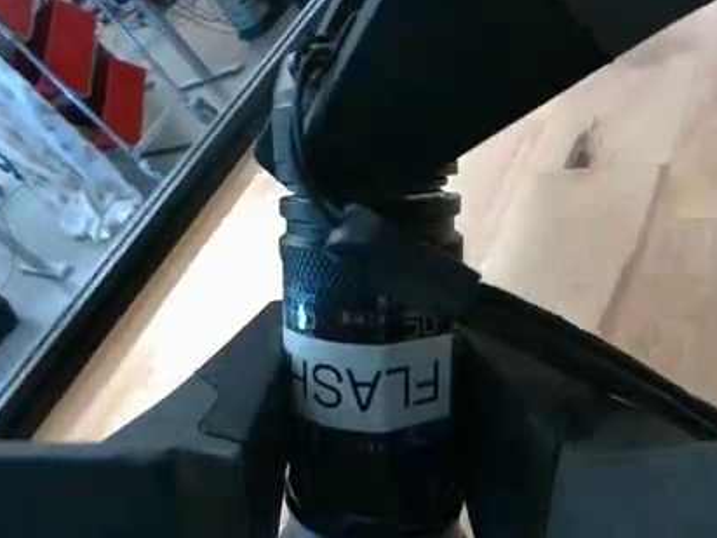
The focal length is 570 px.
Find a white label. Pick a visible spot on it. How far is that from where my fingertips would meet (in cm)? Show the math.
Where the fingertips would meet: at (370, 327), depth ≈ 11.0 cm
White label: at (371, 389), depth ≈ 7.5 cm
Ahead = object depth - fingertip depth = 7.5 - 11.0 = -3.5 cm
Right of the fingertips ≈ -0.3 cm
Down from the fingertips ≈ 0.2 cm
Distance = √(ahead² + right² + down²) = √((-3.5)² + (-0.3)² + 0.2²) = 3.5 cm
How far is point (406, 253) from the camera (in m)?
0.066
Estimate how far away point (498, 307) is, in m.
0.074
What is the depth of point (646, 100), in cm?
18.7
